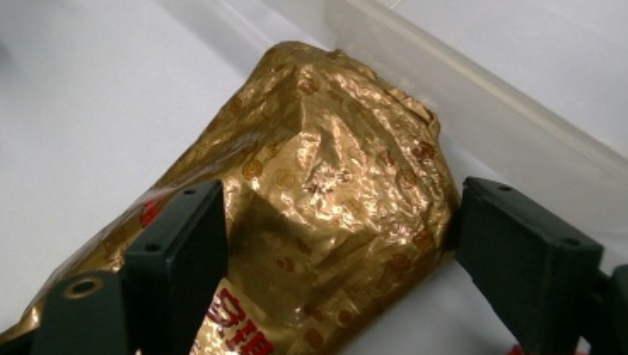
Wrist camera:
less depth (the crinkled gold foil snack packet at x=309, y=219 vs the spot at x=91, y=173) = crinkled gold foil snack packet at x=309, y=219
